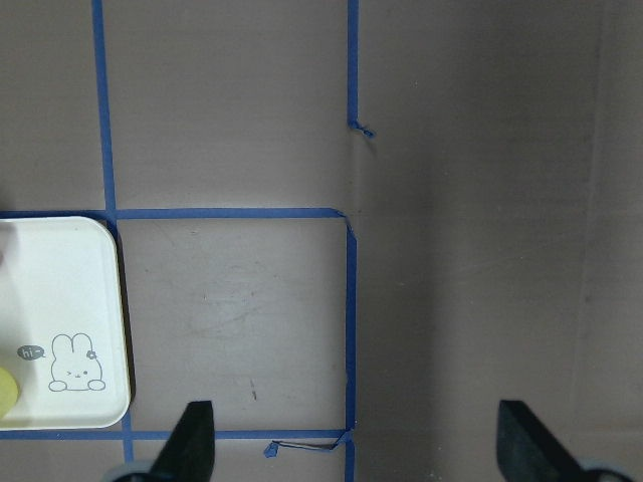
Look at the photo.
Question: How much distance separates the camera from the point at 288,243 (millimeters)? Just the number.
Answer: 471

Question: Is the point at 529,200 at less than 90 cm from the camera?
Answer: Yes

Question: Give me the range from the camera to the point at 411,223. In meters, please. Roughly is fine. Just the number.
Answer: 0.47

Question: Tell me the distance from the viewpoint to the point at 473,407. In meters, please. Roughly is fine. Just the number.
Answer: 0.50

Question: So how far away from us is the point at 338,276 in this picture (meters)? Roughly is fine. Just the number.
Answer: 0.48

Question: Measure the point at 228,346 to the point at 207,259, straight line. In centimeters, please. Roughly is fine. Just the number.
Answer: 9

